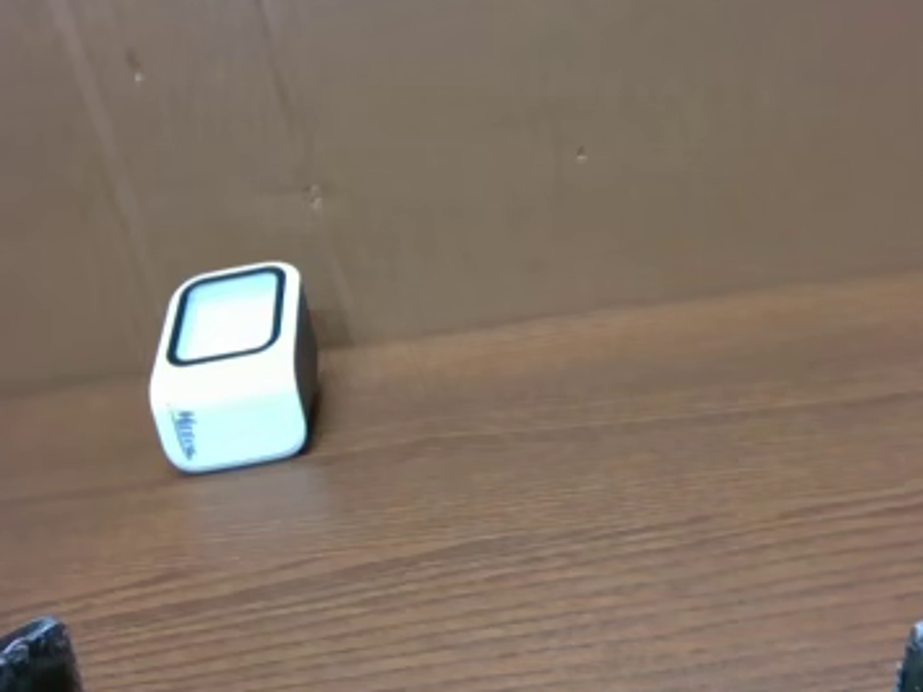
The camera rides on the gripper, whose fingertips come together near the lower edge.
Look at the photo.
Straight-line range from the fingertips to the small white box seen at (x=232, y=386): 42.3 centimeters.
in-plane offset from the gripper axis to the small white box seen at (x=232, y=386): 14.8 centimeters to the left; 14.8 centimeters down.
